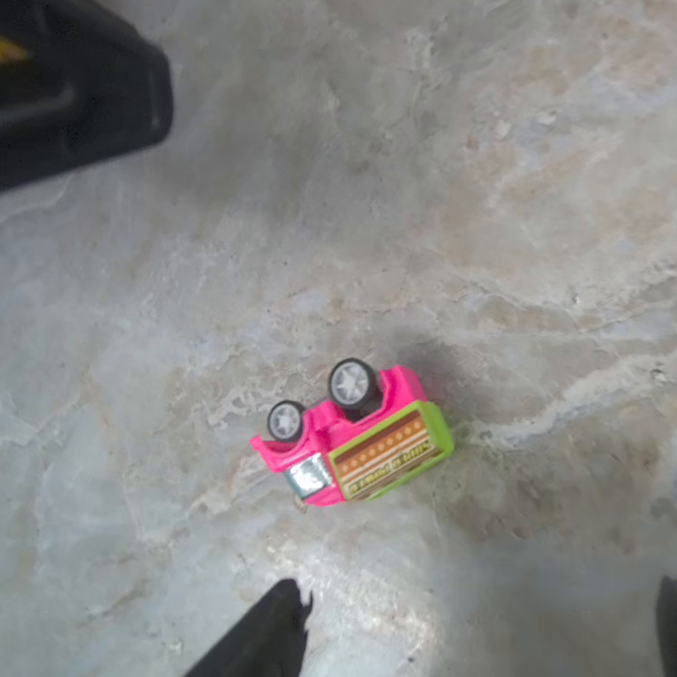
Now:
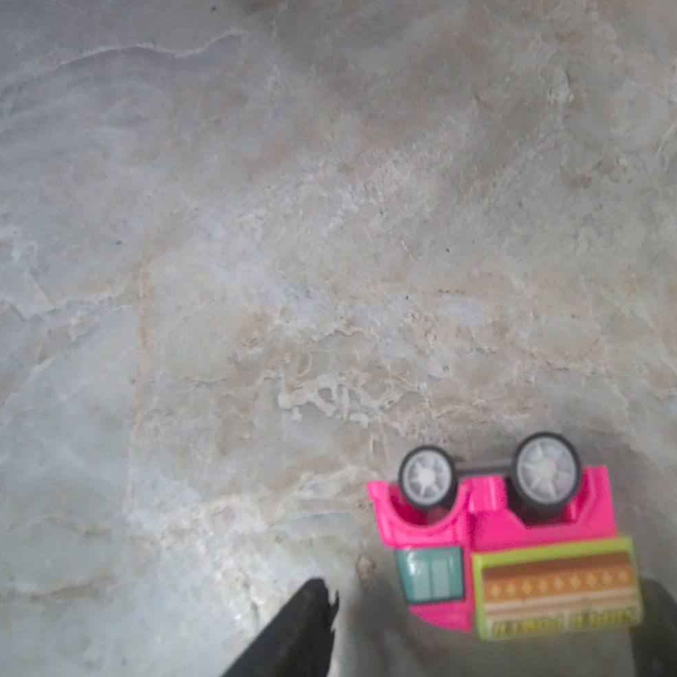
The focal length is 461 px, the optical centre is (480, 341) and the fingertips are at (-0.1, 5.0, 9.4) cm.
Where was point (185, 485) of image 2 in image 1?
[170, 503]
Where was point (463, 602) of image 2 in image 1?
[332, 484]
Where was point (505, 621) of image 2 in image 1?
[355, 482]
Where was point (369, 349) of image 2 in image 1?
[255, 358]
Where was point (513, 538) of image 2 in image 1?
[350, 433]
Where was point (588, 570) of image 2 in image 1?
[396, 431]
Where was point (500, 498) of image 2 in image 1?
[333, 413]
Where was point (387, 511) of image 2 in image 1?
[266, 452]
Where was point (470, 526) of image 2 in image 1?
[322, 438]
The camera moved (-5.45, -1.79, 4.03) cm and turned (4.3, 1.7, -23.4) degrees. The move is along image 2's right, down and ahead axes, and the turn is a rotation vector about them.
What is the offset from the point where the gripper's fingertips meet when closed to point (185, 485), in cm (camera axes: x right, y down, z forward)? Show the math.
Same point in image 1: (170, 503)
Lens distortion: small, but non-square pixels can throw off triangulation
Depth ≈ 11.7 cm
Right of the camera ≈ -7.5 cm
Down from the camera ≈ 3.4 cm
Offset = (right, down, depth) − fingertips = (-7.5, 3.4, 11.7) − (-0.1, 5.0, 9.4) = (-7.4, -1.6, 2.3) cm
Would closing now pinch that exact spot? no
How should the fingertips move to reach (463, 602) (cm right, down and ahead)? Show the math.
Same point in image 1: (332, 484)
Lens distortion: small
With the camera's turn undone = (332, 484) rotated by (-4.3, -1.7, 23.4) degrees = (260, 447)
Shift in x = 260 − 463 = -203 px
Pixels from centre = 260 − 480 = -220 px
Depth = (focal length × move right − pixels from centre × move ahead) / shift = (461 × (-5.45) − (-220) × 4.03) / (-203) = (-2512.45 − (-886.6)) / (-203) = -1625.85 / (-203) = 8.0 cm
Right of the camera ≈ -0.3 cm
Down from the camera ≈ 4.2 cm
Offset = (right, down, depth) − fingertips = (-0.3, 4.2, 8.0) − (-0.1, 5.0, 9.4) = (-0.2, -0.8, -1.4) cm
Would closing now pinch that exact spot? maybe
